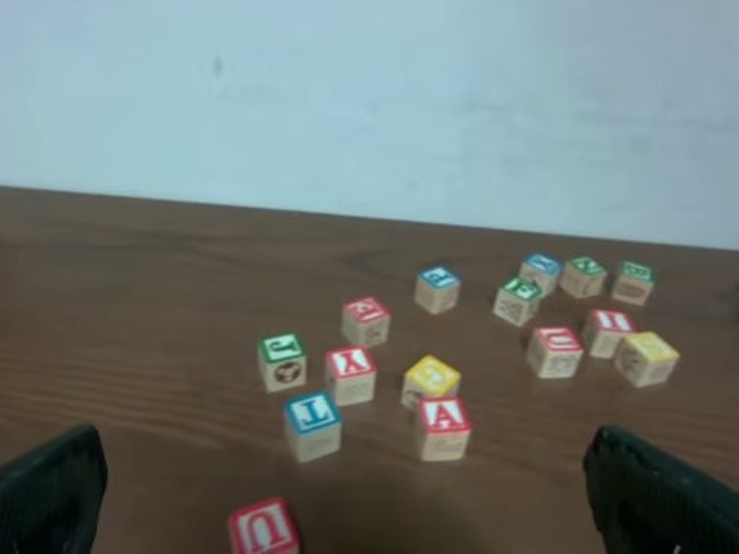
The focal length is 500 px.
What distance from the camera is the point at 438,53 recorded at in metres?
0.520

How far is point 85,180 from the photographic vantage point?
0.620 metres

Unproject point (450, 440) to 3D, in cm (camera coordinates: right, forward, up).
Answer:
(5.2, 33.1, -10.8)

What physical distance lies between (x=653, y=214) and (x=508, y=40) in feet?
0.903

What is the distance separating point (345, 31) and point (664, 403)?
450mm

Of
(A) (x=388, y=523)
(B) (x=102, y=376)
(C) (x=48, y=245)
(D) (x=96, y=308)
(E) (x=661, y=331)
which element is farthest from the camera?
(C) (x=48, y=245)

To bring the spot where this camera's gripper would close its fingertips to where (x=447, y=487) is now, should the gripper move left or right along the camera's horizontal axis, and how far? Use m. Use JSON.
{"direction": "right", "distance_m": 0.056}

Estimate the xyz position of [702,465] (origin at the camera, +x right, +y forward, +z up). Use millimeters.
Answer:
(233, 360, -132)

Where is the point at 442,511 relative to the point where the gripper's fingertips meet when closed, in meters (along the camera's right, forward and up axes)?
(0.051, 0.218, -0.112)

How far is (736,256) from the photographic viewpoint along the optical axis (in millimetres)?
617

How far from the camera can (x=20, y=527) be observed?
6.9 centimetres

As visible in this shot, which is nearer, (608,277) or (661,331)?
(661,331)

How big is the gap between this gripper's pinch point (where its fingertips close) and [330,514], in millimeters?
238

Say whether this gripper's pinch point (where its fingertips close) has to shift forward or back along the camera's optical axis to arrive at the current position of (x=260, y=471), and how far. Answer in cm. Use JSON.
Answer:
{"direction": "forward", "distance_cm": 22.9}

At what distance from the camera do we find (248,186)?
2.017ft

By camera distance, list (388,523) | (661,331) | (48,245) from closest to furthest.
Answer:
(388,523) → (661,331) → (48,245)

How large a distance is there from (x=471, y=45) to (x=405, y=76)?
7.2 cm

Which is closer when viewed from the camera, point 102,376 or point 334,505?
point 334,505

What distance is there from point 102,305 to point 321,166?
287mm

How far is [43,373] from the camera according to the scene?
0.375m

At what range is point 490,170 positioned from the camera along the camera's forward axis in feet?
1.930

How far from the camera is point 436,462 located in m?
0.342

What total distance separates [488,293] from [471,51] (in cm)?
24.9

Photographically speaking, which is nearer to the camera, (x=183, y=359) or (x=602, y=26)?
(x=183, y=359)

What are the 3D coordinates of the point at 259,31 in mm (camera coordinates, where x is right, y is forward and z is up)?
(-116, 515, 257)

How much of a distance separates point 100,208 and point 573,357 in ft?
1.807

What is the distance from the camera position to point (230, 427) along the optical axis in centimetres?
35.0
